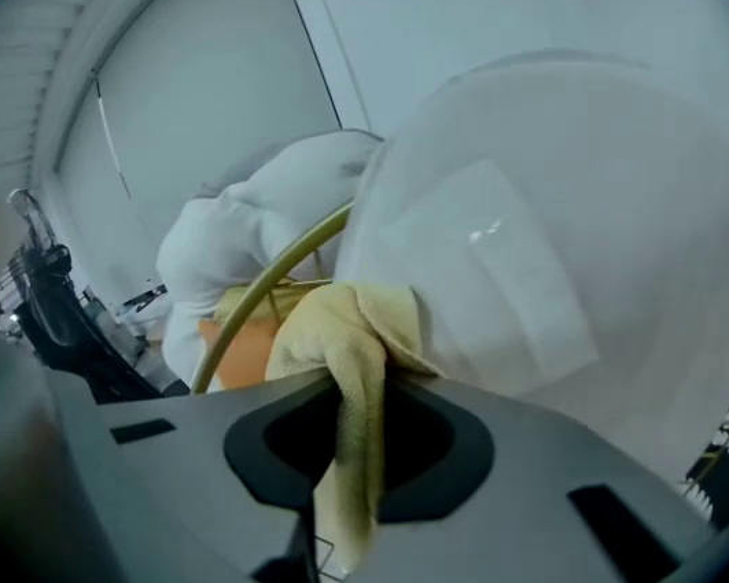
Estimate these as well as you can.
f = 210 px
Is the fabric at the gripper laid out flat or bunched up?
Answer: Bunched up
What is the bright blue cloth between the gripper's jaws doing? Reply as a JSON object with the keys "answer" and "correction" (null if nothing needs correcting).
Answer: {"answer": "It is draped between the jaws and hangs down.", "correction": "The cloth is yellow, not bright blue."}
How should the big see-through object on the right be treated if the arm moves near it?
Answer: Move slowly and avoid bumping it
Estimate the depth separation of pixel (202, 170) relative to the spot at (341, 336). [centimeters]
Answer: approx. 80.4 cm
How far from the camera would you say pixel (209, 200) is (centimeters)?
Answer: approx. 28.9 cm
